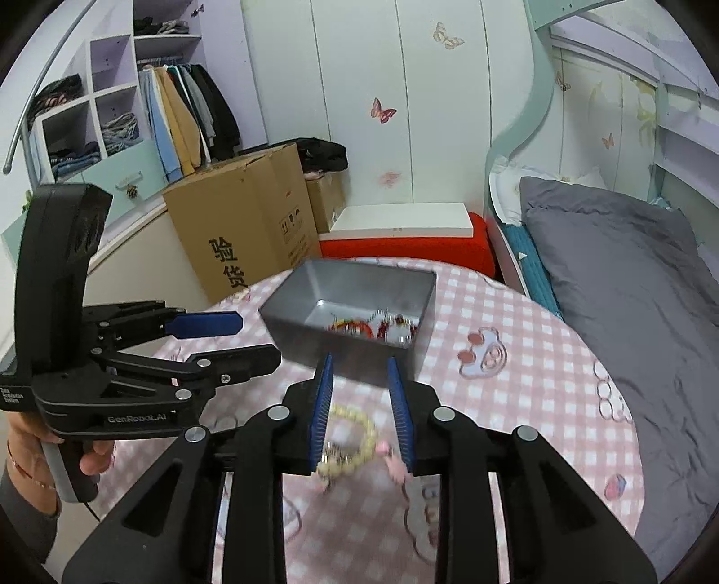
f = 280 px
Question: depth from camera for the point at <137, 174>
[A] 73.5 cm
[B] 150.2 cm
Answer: [A] 73.5 cm

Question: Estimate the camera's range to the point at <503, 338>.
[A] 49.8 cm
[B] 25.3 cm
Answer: [B] 25.3 cm

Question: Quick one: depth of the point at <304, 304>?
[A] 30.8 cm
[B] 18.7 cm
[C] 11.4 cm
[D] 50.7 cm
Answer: [A] 30.8 cm

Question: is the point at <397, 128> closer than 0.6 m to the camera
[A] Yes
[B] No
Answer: [B] No

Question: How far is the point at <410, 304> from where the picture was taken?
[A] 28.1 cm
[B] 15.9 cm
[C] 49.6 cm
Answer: [A] 28.1 cm

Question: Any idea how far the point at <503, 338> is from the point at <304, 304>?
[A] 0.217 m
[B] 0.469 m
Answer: [A] 0.217 m

